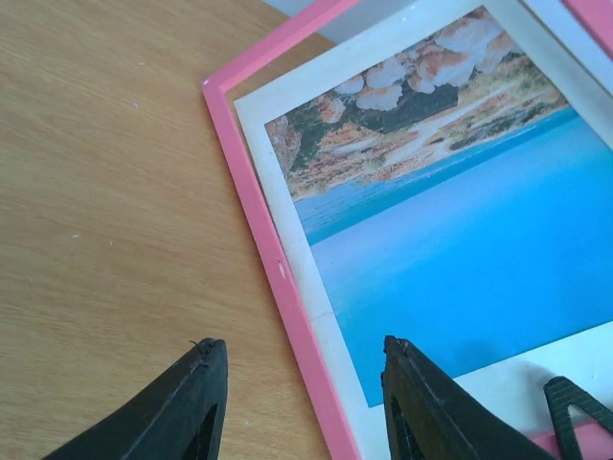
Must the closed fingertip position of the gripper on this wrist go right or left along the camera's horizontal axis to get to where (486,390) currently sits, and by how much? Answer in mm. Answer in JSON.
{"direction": "right", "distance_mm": 125}

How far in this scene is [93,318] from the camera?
27.1 cm

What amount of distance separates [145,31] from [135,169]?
0.629 ft

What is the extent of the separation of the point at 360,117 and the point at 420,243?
0.444ft

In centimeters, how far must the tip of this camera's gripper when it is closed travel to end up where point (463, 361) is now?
21.3

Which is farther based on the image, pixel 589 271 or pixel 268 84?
pixel 268 84

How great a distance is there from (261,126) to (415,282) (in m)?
0.230

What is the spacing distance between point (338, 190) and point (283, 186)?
0.059 meters

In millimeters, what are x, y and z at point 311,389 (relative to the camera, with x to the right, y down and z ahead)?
(7, 137, 316)

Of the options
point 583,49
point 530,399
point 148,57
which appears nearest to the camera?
point 530,399

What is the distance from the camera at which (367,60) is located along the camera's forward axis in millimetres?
368

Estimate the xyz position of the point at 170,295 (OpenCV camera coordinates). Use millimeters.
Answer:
(-109, 56, 305)

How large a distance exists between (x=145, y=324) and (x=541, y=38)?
38.9 centimetres

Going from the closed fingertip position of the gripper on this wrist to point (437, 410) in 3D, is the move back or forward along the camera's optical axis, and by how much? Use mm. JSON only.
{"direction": "back", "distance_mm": 35}

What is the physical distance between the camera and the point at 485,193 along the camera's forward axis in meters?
0.296

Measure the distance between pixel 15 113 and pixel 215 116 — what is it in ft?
0.579

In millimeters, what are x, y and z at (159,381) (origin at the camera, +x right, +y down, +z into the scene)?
(-26, 28, 68)

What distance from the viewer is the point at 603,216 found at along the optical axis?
0.260 metres

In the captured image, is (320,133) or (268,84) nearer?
(320,133)

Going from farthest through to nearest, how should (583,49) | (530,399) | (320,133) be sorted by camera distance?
(320,133), (583,49), (530,399)

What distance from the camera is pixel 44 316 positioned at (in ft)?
0.843

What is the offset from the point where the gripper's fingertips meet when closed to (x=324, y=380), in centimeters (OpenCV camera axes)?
(1.7, 9.5, 21.7)

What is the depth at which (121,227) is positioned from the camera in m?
0.310

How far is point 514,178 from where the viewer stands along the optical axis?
0.949 feet

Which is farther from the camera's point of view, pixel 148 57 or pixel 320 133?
pixel 148 57

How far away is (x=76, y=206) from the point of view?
0.985 feet

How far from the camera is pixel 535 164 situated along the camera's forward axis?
28.6 centimetres
